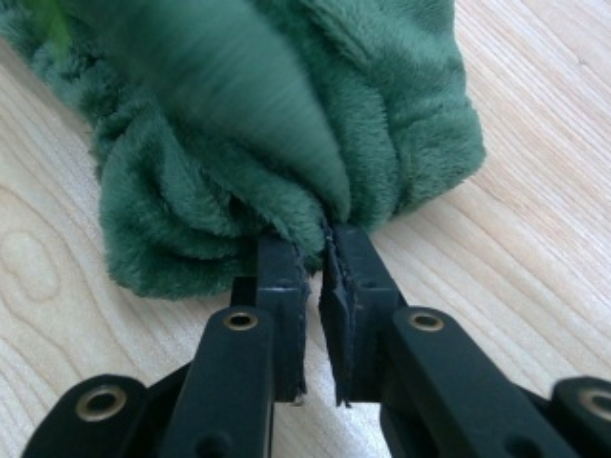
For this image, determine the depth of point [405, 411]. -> Approx. 6.6 cm
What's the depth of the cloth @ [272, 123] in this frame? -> Approx. 7.9 cm
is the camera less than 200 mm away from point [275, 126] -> Yes
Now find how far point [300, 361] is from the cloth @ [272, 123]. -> Approx. 4.5 cm
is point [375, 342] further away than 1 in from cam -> Yes
